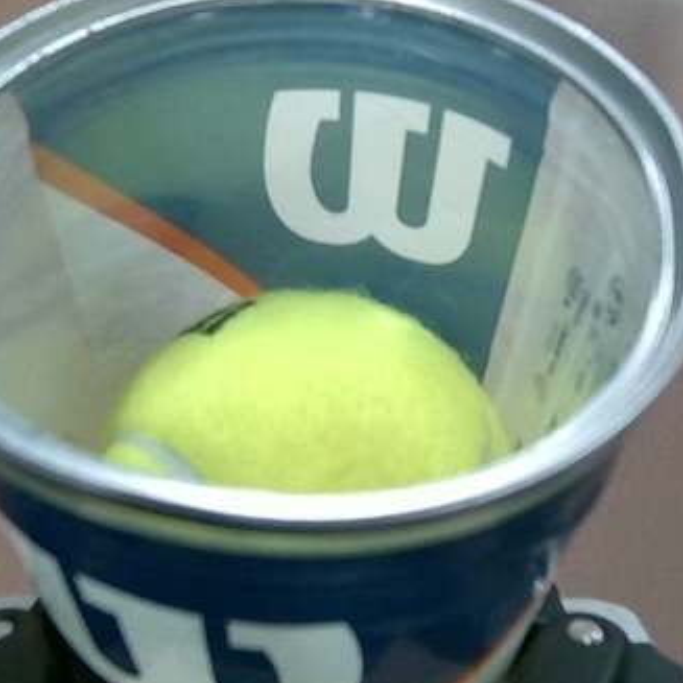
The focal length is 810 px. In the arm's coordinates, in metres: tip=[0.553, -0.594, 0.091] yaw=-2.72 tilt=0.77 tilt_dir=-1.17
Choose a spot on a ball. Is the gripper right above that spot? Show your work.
Ball: at (299, 389)
Spot straight below the gripper: (312, 578)
Error right in the picture ≈ -0.001 m
Error up in the picture ≈ 0.017 m
Picture right, in the arm's axes = (cos(yaw), sin(yaw)) = (cos(-2.72), sin(-2.72)) = (-0.912, -0.409)
Picture up, in the arm's axes = (-sin(yaw), cos(yaw)) = (0.409, -0.912)
Move = error right × picture right + error up × picture up = -0.001 × (-0.912, -0.409) + 0.017 × (0.409, -0.912) = (0.008, -0.015) m
Target = tip + move = (0.553, -0.594) + (0.008, -0.015) = (0.561, -0.609) m
Length of the move = √(0.008² + (-0.015)²) = 0.017 m
Lined up (within 0.02 m)? 0.017 < 0.02, so yes
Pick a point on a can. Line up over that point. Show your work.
Can: at (193, 136)
Spot straight below the gripper: (312, 578)
Error right in the picture ≈ -0.018 m
Error up in the picture ≈ 0.043 m
Picture right, in the arm's axes = (cos(yaw), sin(yaw)) = (cos(-2.72), sin(-2.72)) = (-0.912, -0.409)
Picture up, in the arm's axes = (-sin(yaw), cos(yaw)) = (0.409, -0.912)
Move = error right × picture right + error up × picture up = -0.018 × (-0.912, -0.409) + 0.043 × (0.409, -0.912) = (0.034, -0.032) m
Target = tip + move = (0.553, -0.594) + (0.034, -0.032) = (0.587, -0.626) m
Length of the move = √(0.034² + (-0.032)²) = 0.047 m
Lined up before moving (within 0.02 m)? 0.047 ≥ 0.02, so no
